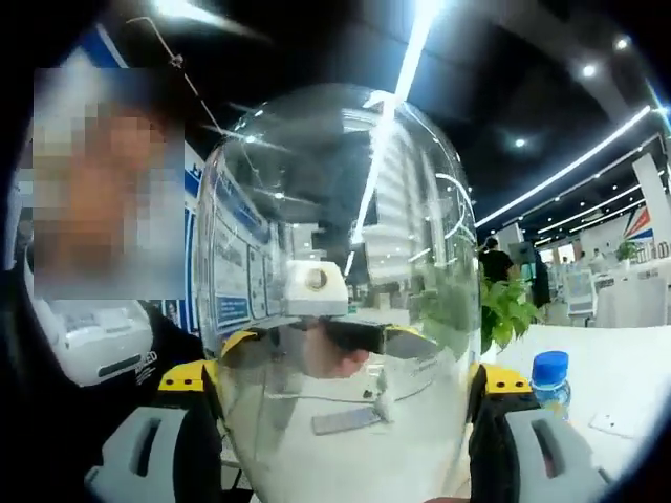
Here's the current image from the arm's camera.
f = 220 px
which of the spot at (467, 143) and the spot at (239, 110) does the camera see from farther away The spot at (467, 143).
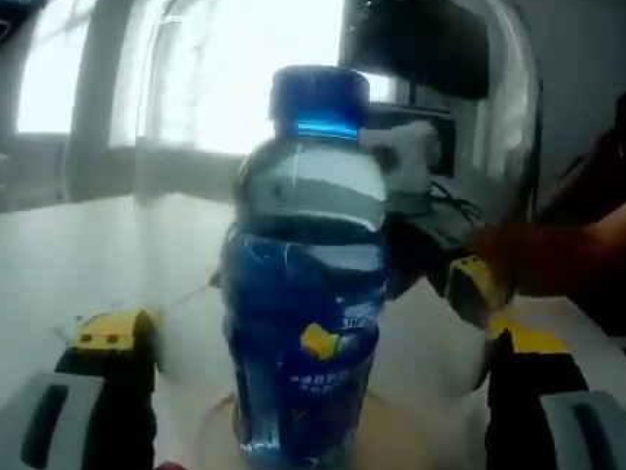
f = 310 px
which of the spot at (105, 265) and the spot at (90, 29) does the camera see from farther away The spot at (90, 29).
